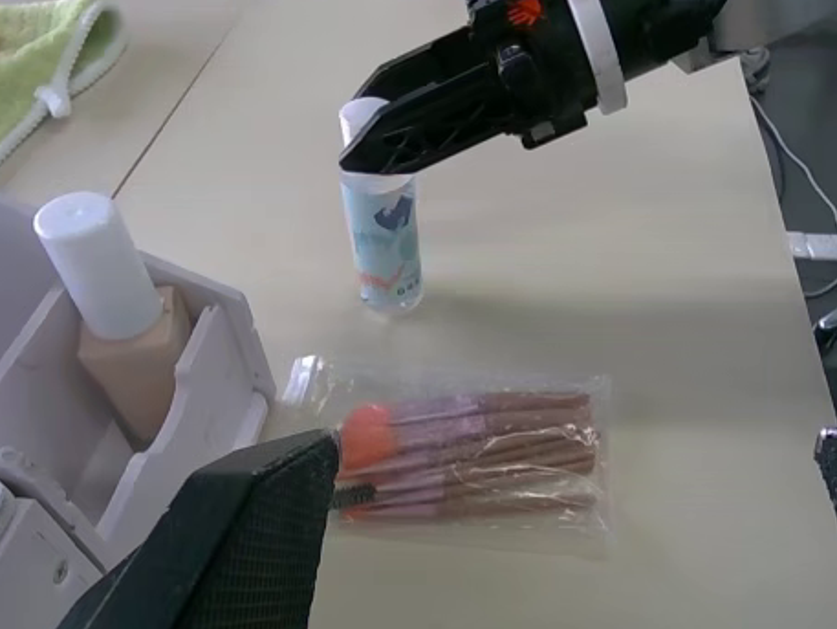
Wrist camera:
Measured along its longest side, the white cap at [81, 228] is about 4.9 centimeters.
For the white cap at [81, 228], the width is 2.3 centimeters.
